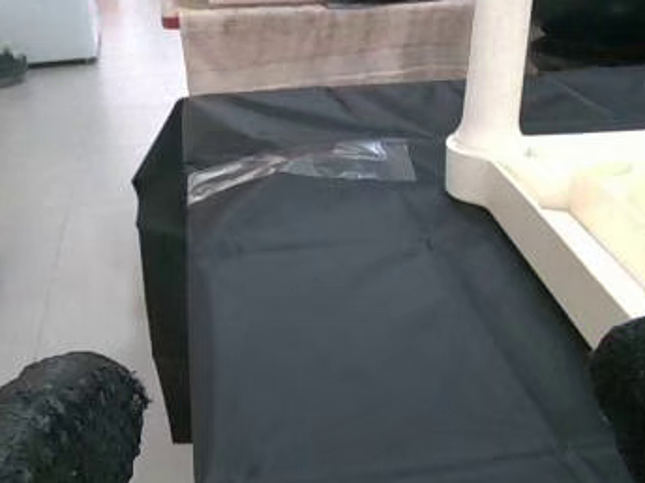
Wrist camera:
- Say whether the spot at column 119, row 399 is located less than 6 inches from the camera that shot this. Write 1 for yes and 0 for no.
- 1
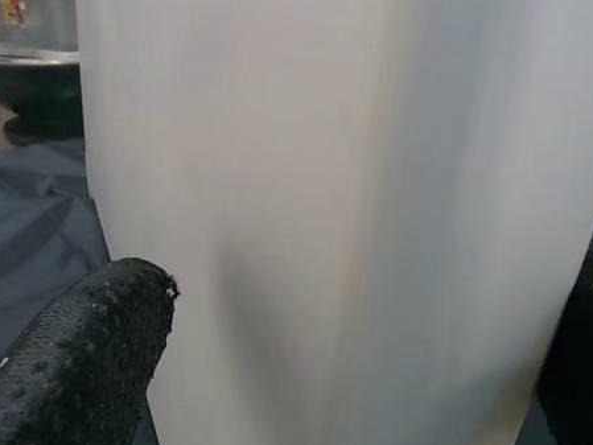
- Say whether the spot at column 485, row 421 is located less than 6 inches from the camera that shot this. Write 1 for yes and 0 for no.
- 1
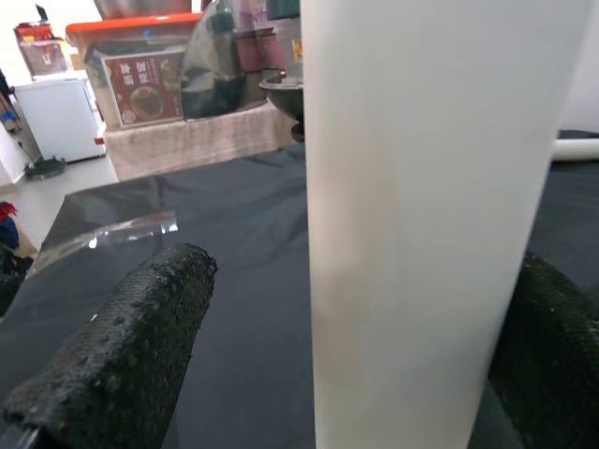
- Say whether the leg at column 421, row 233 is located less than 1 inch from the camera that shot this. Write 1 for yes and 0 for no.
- 0
